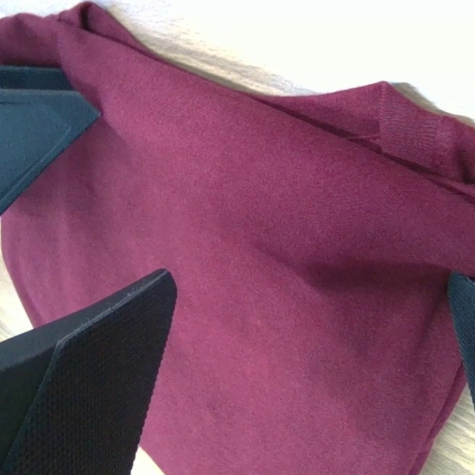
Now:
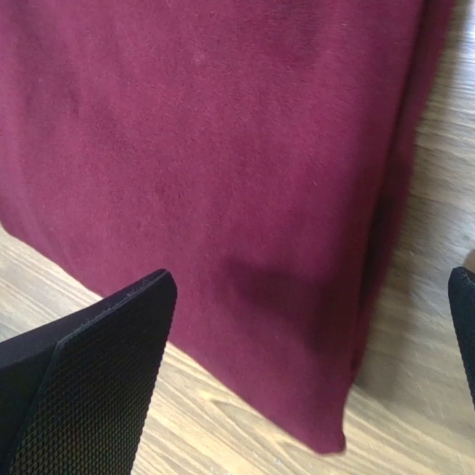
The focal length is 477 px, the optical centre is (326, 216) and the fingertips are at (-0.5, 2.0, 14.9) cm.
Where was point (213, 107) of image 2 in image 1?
[265, 360]
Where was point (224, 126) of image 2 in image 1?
[274, 380]
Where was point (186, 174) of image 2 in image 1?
[236, 399]
